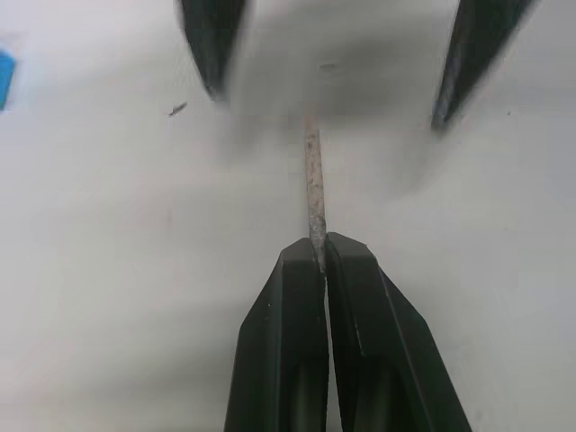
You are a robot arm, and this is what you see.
1. What distance is the spot at pixel x=177, y=115 from the camera at?
A) 5.5 centimeters B) 13.8 centimeters C) 8.7 centimeters
B) 13.8 centimeters
2. What distance is the spot at pixel x=316, y=323 from the camera at?
A) 20.0 centimeters B) 9.1 centimeters C) 6.1 centimeters D) 13.5 centimeters
C) 6.1 centimeters
3. What distance is the spot at pixel x=497, y=49 from the camera at?
A) 16.5 centimeters B) 7.6 centimeters C) 35.9 centimeters D) 3.5 centimeters
B) 7.6 centimeters
4. What distance is the spot at pixel x=319, y=236 from the camera at?
A) 10.6 centimeters B) 21.4 centimeters C) 15.1 centimeters D) 7.5 centimeters
A) 10.6 centimeters
5. What distance is the spot at pixel x=186, y=103 from the camera at?
A) 6.3 centimeters B) 13.9 centimeters
B) 13.9 centimeters
